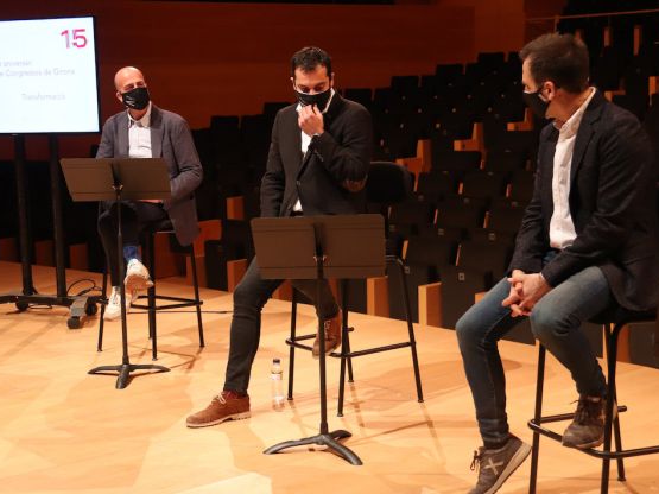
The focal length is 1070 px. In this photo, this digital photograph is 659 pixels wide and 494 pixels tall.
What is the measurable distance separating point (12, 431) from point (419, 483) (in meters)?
1.37

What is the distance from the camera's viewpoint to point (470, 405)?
361cm

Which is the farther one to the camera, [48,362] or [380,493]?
[48,362]

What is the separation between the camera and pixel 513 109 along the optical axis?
25.8 ft

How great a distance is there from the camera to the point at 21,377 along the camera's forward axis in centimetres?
408

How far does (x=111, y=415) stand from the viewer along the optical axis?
3.57 m

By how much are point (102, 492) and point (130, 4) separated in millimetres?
7230

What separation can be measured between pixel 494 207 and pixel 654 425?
2.23 metres

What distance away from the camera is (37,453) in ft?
10.5

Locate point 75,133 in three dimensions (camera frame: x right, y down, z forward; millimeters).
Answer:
(-1155, -516, 4818)

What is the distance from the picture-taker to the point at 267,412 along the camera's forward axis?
3.57 metres

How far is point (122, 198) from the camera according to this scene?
3.91 metres

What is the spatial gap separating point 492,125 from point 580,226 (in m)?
4.76

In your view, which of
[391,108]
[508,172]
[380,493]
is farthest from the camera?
[391,108]

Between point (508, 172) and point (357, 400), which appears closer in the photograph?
point (357, 400)

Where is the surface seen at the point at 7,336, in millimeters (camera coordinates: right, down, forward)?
(-1447, 403, 4751)

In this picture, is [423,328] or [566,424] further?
[423,328]

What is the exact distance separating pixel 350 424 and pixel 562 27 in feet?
26.5

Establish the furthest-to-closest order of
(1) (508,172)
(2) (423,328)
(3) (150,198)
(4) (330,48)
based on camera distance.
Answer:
(4) (330,48)
(1) (508,172)
(2) (423,328)
(3) (150,198)

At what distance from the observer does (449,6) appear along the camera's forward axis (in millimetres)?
11794

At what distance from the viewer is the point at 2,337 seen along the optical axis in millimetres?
4727

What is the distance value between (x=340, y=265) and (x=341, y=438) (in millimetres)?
605

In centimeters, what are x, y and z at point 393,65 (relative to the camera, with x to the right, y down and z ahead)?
(68, -192, 1137)
